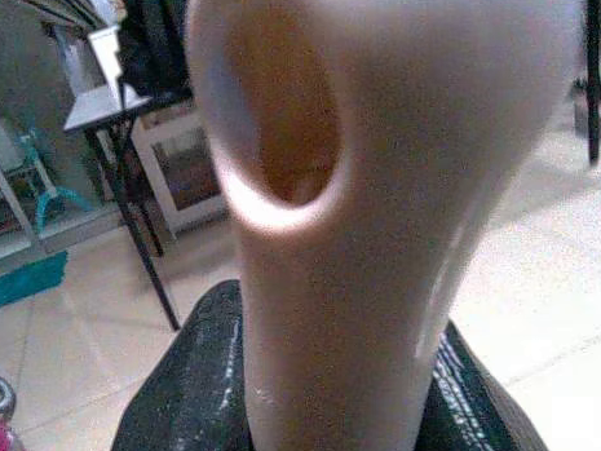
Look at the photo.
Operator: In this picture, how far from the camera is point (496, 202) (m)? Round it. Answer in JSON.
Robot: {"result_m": 0.06}
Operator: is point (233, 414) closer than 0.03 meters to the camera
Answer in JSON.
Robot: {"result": false}
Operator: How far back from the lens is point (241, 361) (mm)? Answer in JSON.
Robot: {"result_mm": 61}
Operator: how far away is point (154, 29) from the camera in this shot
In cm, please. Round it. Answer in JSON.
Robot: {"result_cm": 116}
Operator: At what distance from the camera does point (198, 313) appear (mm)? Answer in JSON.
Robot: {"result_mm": 71}
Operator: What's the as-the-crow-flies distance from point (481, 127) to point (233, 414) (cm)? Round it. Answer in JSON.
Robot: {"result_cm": 4}
